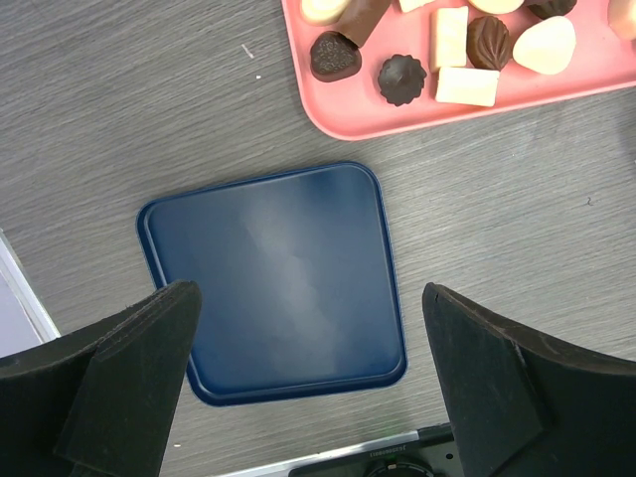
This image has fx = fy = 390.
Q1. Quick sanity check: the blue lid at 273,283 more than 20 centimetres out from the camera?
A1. Yes

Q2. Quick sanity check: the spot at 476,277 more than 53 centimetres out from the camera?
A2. No

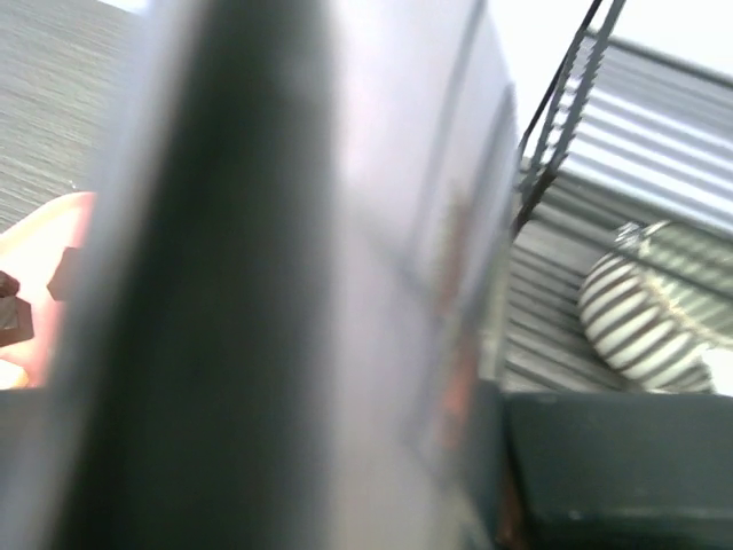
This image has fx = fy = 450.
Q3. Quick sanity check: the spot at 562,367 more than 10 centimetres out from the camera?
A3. Yes

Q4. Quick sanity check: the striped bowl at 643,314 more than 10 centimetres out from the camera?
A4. Yes

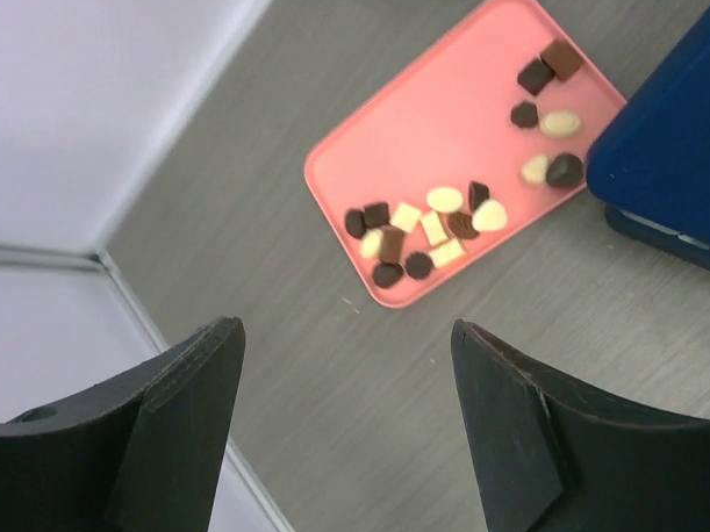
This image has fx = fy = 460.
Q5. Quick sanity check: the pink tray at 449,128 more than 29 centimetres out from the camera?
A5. Yes

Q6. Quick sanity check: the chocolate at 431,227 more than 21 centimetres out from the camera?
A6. Yes

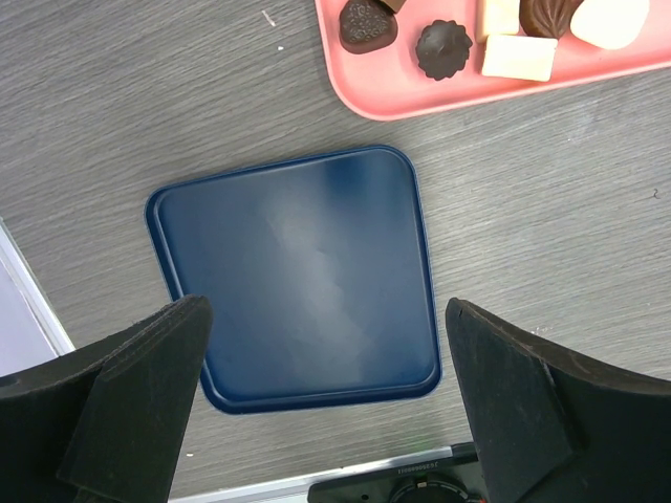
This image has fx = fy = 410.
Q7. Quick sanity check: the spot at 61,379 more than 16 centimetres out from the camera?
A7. No

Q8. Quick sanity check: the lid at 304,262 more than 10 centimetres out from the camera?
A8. Yes

